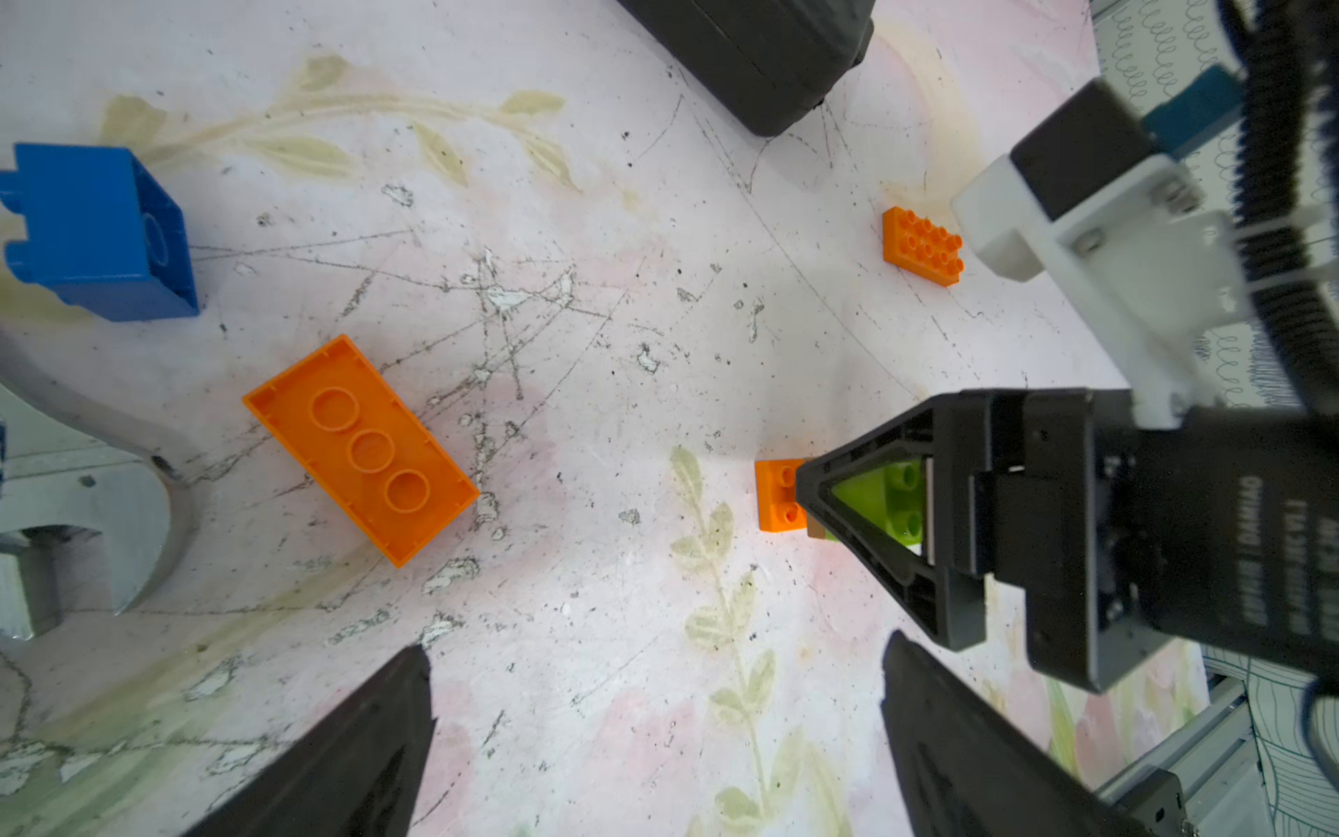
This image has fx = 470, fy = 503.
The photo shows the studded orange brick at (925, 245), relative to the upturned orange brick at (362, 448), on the right.
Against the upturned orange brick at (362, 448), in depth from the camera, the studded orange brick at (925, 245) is farther.
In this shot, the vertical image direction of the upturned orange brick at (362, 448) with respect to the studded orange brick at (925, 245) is down.
